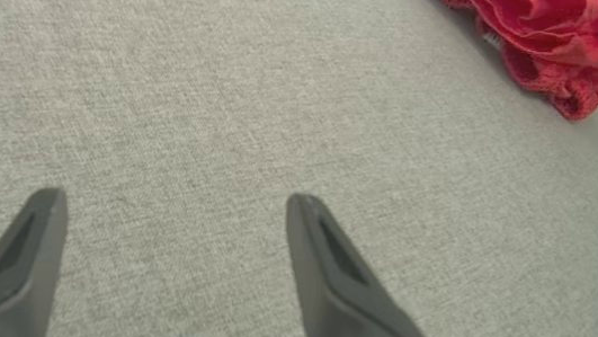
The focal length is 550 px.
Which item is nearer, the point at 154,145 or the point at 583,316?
the point at 154,145

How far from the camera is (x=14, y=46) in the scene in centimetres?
15.6

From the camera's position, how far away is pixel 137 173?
0.155 meters

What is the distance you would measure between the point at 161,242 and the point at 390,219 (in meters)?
0.096

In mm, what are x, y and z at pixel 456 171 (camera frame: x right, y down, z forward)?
(67, 2, 263)

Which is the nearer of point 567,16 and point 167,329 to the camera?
point 167,329

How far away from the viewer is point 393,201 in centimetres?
22.0

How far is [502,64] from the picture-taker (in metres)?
0.390

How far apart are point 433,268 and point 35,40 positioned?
0.158m

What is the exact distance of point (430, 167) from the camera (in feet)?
0.826

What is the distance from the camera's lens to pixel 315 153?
21.1cm

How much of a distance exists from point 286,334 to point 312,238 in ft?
0.227

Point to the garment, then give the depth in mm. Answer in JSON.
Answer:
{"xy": [553, 14], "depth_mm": 369}

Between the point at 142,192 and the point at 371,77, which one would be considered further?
the point at 371,77

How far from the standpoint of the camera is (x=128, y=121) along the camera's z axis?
0.542 feet

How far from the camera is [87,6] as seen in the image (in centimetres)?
18.7

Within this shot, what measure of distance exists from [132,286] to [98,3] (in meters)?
0.112

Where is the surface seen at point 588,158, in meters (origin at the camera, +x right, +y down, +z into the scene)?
(0.167, -0.006, 0.372)
